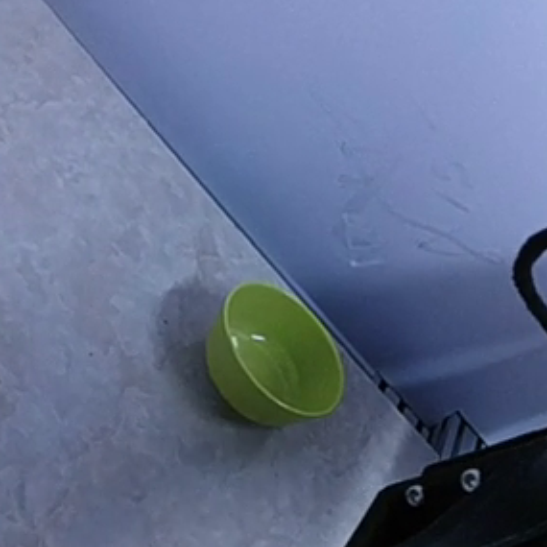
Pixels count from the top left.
How broad is the lime-green bowl at column 275, row 359 in cm? 10.6 cm
